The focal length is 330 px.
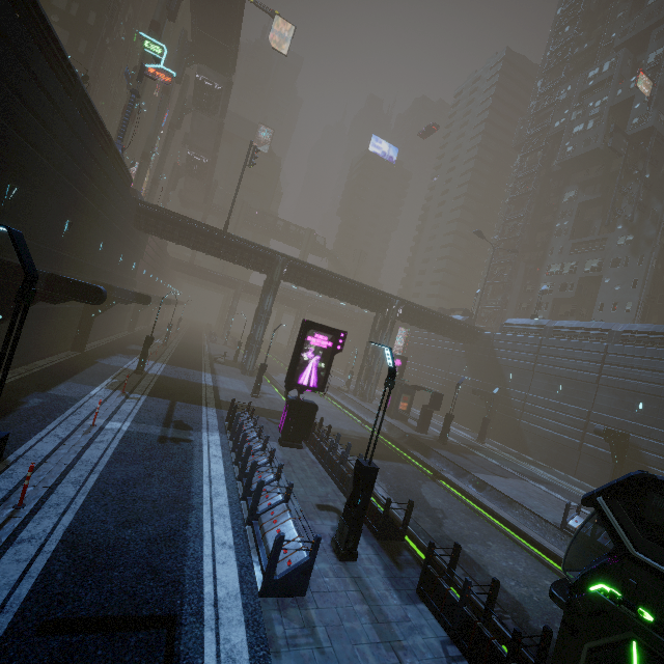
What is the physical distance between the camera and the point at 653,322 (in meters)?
43.0

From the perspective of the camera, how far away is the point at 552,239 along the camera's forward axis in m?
52.5

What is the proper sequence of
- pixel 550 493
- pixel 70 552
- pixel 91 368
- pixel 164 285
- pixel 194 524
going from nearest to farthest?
1. pixel 70 552
2. pixel 194 524
3. pixel 91 368
4. pixel 550 493
5. pixel 164 285

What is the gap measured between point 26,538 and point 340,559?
22.1ft

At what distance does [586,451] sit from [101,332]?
42.9 meters

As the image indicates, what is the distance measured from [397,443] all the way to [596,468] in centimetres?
1736

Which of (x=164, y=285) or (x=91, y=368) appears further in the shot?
(x=164, y=285)

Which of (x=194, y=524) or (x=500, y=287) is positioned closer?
(x=194, y=524)

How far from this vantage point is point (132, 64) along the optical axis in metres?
47.0

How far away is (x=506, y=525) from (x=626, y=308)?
39277mm

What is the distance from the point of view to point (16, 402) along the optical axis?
12.3 meters

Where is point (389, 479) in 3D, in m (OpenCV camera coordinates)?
(3.20, 8.22, 18.47)

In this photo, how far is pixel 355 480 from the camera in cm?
905

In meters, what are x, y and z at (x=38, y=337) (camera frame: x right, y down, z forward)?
(-15.48, 0.30, 17.53)

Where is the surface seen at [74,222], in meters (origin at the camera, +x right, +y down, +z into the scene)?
(-13.65, -5.80, 17.58)

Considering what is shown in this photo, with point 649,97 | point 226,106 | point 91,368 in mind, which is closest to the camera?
point 91,368

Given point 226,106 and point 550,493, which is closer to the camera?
point 550,493

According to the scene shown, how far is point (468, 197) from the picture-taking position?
254ft

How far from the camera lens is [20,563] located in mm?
5930

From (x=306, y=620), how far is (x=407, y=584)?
3159 millimetres

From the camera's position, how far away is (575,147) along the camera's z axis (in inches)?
1970

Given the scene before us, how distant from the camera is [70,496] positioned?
8.04 metres

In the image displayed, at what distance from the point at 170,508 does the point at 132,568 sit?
2172 millimetres
